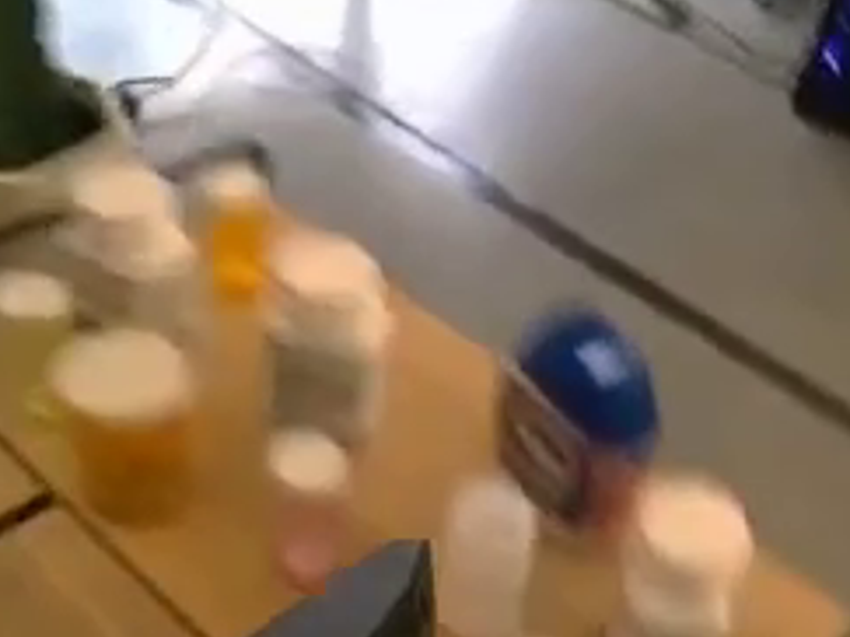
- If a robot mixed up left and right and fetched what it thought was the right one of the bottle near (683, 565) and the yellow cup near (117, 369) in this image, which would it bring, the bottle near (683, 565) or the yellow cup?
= the yellow cup
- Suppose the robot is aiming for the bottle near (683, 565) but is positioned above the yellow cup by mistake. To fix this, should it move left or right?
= right
